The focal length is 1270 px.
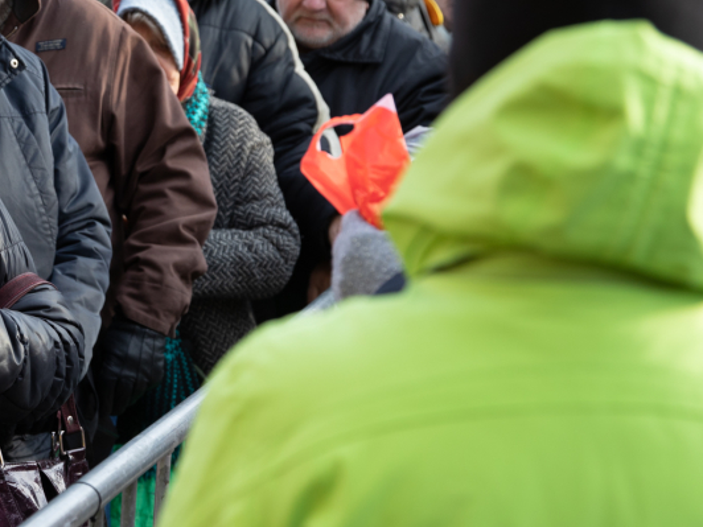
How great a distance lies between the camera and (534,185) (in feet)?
2.83

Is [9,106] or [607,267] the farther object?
[9,106]

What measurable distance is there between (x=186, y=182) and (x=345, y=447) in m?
2.12

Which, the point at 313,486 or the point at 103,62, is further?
the point at 103,62

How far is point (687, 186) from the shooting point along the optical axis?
0.86 meters

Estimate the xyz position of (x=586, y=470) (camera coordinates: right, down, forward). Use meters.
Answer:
(0.16, 0.14, 0.87)

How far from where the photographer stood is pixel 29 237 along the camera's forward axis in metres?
2.51

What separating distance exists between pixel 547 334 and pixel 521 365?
3cm

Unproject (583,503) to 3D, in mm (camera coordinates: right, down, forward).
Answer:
(155, 161, 869)

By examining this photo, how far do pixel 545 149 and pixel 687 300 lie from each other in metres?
0.16

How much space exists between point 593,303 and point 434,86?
2537 mm

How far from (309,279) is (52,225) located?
1.09 metres

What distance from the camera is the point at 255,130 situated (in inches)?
130

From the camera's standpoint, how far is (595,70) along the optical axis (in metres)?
0.86

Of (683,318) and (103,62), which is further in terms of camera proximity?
(103,62)

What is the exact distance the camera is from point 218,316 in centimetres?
322

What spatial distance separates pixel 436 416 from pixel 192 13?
270 cm

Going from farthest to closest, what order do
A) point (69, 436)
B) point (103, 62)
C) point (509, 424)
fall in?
point (103, 62) > point (69, 436) > point (509, 424)

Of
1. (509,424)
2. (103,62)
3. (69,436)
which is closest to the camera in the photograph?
(509,424)

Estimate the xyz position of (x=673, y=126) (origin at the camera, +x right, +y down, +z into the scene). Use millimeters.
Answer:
(215, -92, 859)

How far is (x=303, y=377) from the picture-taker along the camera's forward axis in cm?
91

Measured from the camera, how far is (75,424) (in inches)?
96.0

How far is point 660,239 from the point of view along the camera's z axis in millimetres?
867
